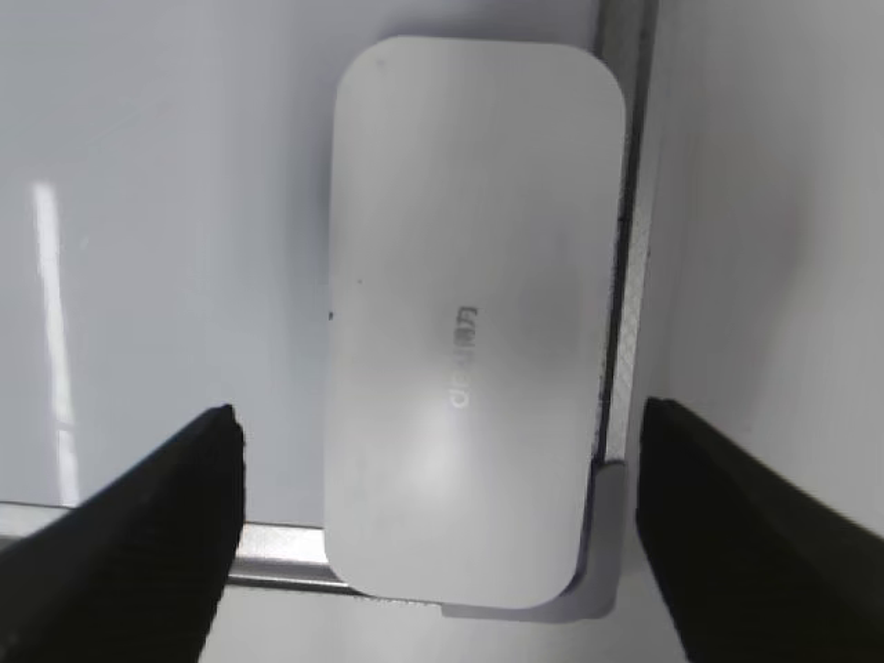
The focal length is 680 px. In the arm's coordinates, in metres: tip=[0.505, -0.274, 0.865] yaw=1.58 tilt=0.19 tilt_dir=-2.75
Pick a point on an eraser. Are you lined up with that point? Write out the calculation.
Eraser: pixel (470, 323)
Going straight down, the gripper lands at: (446, 383)
Error right in the picture ≈ 0.005 m
Error up in the picture ≈ 0.014 m
Picture right, in the arm's axes = (cos(yaw), sin(yaw)) = (cos(1.58), sin(1.58)) = (-0.009, 1.000)
Picture up, in the arm's axes = (-sin(yaw), cos(yaw)) = (-1.000, -0.009)
Move = error right · picture right + error up · picture up = 0.005 · (-0.009, 1.000) + 0.014 · (-1.000, -0.009) = (-0.014, 0.005) m
Target = tip + move = (0.505, -0.274) + (-0.014, 0.005) = (0.491, -0.269) m
Length of the move = √((-0.014)² + 0.005²) = 0.015 m
Lined up (within 0.02 m)? 0.015 < 0.02, so yes
